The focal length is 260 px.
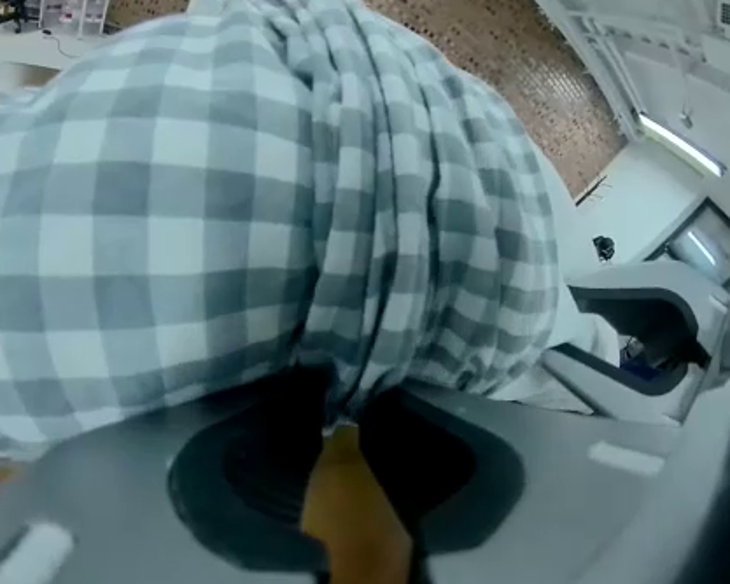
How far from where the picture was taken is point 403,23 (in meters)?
1.937

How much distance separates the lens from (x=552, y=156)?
347.0 cm

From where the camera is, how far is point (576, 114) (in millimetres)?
2905

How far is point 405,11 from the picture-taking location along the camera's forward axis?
6.021 ft

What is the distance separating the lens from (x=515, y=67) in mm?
2361

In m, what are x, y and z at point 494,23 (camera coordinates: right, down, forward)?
(1.563, -2.955, 1.943)

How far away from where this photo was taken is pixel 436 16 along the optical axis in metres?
1.890

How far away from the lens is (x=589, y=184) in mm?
3965

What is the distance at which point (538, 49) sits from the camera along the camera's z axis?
2169 mm

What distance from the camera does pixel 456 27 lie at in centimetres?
198.8

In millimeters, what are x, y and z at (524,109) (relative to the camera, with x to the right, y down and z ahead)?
(2237, -2400, 2824)
